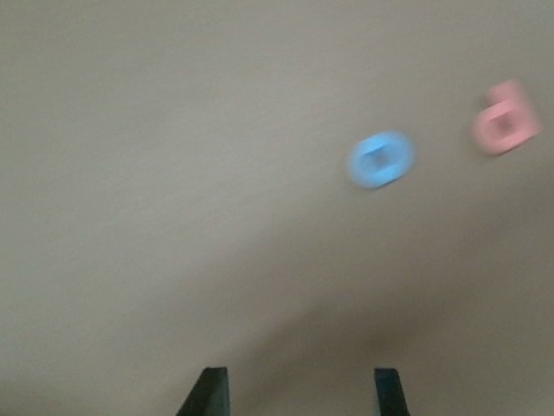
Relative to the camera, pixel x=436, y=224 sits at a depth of ten inches.
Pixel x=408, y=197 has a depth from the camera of ten inches.
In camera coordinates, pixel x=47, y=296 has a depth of ten inches.
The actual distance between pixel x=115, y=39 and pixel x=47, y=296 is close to five inches.
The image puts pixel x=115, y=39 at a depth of ten inches.
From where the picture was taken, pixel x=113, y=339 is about ten inches away.
